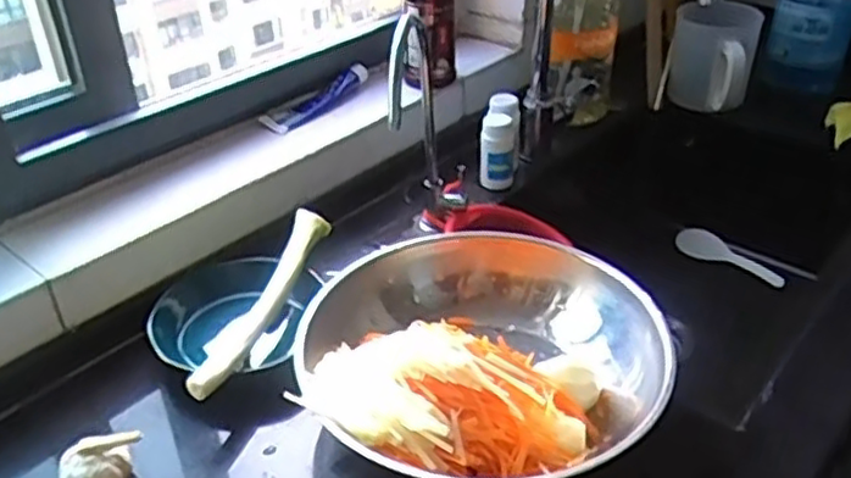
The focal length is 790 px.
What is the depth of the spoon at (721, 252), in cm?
122.8
